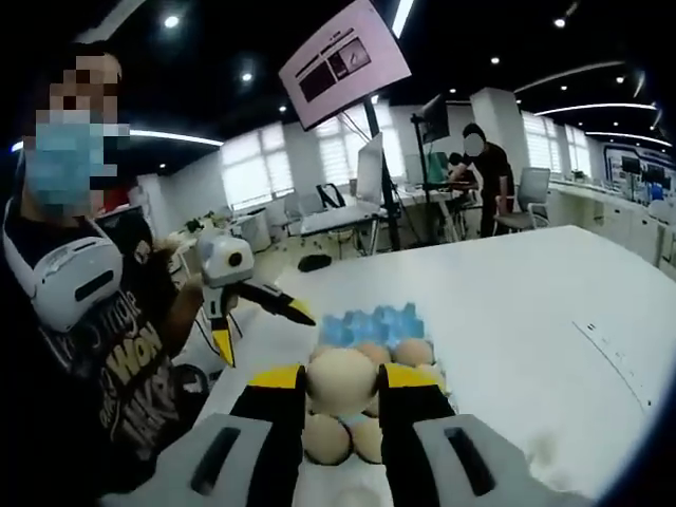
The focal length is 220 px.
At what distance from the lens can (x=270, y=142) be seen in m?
3.82

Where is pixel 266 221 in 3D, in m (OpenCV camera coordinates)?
(-1.402, -0.743, 3.998)

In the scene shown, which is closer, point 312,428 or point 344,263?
point 312,428

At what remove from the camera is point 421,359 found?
20.3 cm

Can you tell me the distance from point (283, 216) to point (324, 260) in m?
3.61

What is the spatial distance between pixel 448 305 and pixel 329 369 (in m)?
0.32

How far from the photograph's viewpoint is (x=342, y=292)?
0.48 meters

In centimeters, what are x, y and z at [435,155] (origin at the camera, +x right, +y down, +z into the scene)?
(75.4, -83.9, 152.8)

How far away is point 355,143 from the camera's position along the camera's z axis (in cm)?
381.3

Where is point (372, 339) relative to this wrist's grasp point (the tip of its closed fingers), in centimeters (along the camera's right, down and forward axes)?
(3.1, 5.2, 16.1)

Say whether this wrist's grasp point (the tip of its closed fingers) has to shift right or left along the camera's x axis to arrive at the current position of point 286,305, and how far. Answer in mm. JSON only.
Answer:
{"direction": "left", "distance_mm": 91}

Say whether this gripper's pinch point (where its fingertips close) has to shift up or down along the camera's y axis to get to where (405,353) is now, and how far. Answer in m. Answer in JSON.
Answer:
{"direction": "down", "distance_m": 0.044}

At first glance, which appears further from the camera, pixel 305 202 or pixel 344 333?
pixel 305 202

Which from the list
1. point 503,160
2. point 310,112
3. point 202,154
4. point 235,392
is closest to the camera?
point 235,392

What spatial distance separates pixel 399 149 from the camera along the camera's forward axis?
3.67 m

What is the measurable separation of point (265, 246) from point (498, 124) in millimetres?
4808

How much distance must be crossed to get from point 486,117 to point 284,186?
13.670 feet

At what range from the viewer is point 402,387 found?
0.263 ft

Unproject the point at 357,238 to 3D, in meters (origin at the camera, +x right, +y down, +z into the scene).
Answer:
(0.168, -0.232, 2.288)

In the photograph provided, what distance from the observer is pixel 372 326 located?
30.3cm

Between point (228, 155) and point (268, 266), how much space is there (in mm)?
2786

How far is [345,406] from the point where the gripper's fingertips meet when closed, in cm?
4.0

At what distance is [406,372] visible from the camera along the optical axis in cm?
9.3

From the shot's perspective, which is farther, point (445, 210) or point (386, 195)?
point (445, 210)

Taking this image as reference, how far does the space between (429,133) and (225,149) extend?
13.597ft

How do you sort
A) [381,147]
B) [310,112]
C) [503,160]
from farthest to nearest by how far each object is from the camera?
[503,160] > [310,112] > [381,147]

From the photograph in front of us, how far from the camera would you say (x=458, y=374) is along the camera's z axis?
0.719 feet
